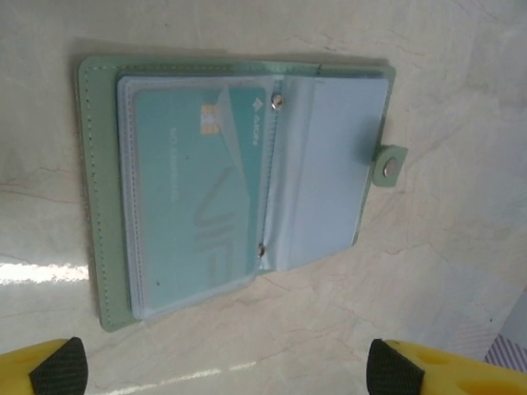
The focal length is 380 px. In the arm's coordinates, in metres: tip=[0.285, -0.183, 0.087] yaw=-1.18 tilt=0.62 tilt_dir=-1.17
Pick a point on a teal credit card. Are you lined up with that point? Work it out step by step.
Teal credit card: pixel (196, 193)
Spot straight below the gripper: (129, 256)
Error right in the picture ~ 0.030 m
Error up in the picture ~ 0.018 m
Picture right, in the arm's axes = (cos(yaw), sin(yaw)) = (cos(-1.18), sin(-1.18)) = (0.381, -0.925)
Picture up, in the arm's axes = (-sin(yaw), cos(yaw)) = (0.925, 0.381)
Move = error right * picture right + error up * picture up = 0.030 * (0.381, -0.925) + 0.018 * (0.925, 0.381) = (0.028, -0.021) m
New position = tip + move = (0.285, -0.183) + (0.028, -0.021) = (0.313, -0.204) m
Length of the move = sqrt(0.028**2 + (-0.021)**2) = 0.035 m
Lined up (within 0.02 m)? 0.035 >= 0.02, so no
